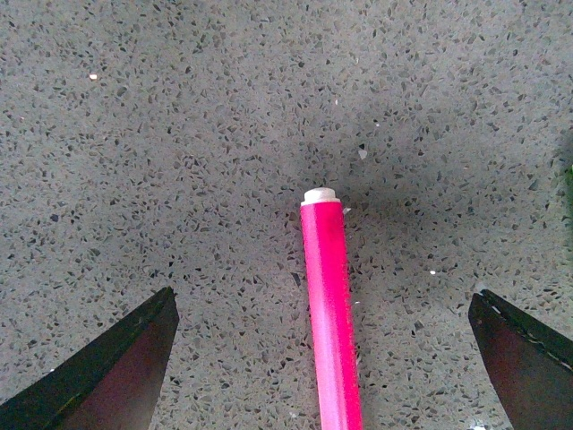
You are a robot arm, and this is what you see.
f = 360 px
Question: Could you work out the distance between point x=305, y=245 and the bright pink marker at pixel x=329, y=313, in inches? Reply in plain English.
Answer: The distance separating point x=305, y=245 and the bright pink marker at pixel x=329, y=313 is roughly 1.0 inches.

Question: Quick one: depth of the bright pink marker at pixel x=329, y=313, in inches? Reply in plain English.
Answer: Measured from the camera, the bright pink marker at pixel x=329, y=313 is 5.0 inches away.

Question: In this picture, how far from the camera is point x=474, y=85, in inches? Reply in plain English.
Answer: From where the picture was taken, point x=474, y=85 is about 5.5 inches away.

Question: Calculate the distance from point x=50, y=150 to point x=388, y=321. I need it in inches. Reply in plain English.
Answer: From point x=50, y=150 to point x=388, y=321 it is 6.3 inches.

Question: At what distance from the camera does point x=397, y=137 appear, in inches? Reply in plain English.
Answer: The depth of point x=397, y=137 is 5.6 inches.

